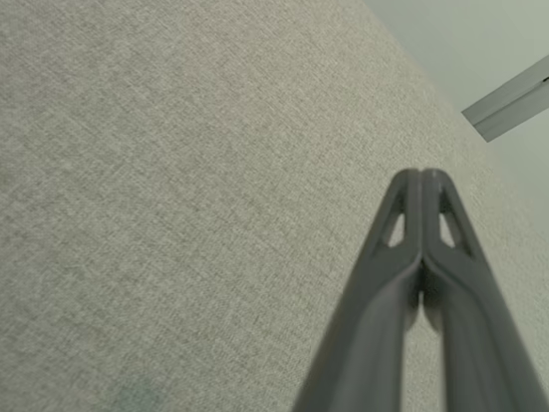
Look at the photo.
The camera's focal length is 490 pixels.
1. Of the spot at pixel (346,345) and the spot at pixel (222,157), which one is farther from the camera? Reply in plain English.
The spot at pixel (222,157), by depth.
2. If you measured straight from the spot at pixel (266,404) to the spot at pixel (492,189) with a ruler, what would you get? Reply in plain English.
Best guess: 10.9 inches.
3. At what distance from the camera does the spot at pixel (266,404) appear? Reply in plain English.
It's 7.4 inches away.
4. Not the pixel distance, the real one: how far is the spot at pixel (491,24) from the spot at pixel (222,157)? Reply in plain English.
About 23.0 inches, straight-line.
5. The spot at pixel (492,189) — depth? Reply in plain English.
Maybe 14.9 inches.
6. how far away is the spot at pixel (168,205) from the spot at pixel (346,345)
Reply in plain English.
I'd say 5.6 inches.
